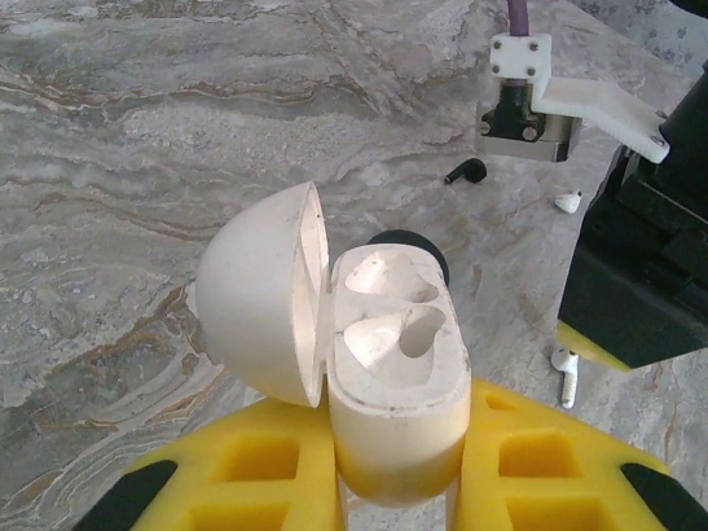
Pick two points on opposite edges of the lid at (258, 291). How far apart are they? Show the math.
True span ~ 1.8 cm
Opposite edges: (195, 288), (322, 295)
Apparent span = sqrt((322 - 195)**2 + (295 - 288)**2) = 127 px
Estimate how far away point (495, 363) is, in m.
0.27
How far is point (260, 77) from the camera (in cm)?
35.2
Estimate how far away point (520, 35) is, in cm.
18.9
